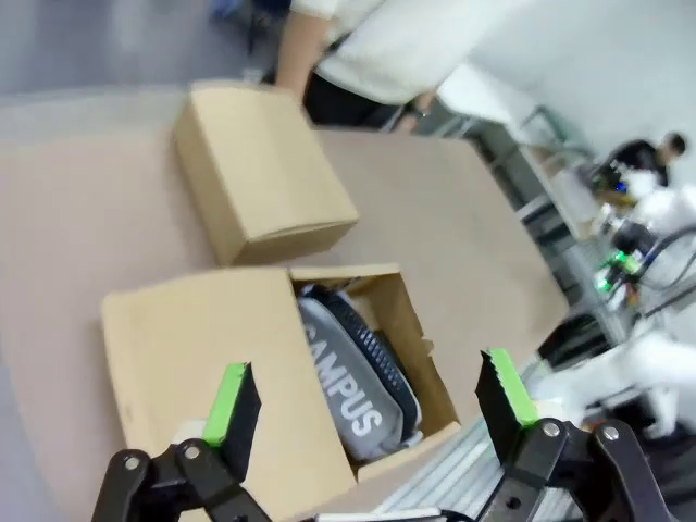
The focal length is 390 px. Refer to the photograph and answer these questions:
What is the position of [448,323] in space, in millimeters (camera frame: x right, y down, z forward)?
(178, 100, 677)

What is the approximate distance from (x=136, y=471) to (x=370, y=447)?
15.02 inches

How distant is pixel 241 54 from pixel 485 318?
213.2 centimetres

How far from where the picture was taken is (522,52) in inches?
104.82

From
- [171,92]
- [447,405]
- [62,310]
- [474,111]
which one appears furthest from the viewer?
[171,92]

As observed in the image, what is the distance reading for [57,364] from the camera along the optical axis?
1.049 ft

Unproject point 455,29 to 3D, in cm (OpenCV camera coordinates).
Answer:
(21.9, -48.4, 68.6)

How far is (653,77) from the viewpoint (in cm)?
218.9

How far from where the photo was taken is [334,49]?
72.2 centimetres

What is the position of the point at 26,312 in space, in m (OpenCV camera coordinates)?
(-0.343, 0.049, 0.319)

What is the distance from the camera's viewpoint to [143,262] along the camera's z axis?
0.43m

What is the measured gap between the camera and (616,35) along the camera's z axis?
2.31 meters

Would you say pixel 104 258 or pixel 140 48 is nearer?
pixel 104 258

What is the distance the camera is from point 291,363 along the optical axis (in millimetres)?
383

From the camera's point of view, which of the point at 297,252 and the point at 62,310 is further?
the point at 297,252

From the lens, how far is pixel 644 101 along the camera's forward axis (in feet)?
7.59

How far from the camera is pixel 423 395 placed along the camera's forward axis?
519 millimetres

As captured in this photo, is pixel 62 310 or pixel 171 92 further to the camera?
pixel 171 92

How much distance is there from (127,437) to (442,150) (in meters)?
0.95

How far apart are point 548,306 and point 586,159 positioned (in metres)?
2.17

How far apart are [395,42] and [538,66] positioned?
2.96m

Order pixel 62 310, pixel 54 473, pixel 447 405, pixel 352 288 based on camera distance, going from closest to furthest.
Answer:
pixel 54 473 < pixel 62 310 < pixel 447 405 < pixel 352 288

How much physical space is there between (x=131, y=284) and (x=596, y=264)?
2.08 metres
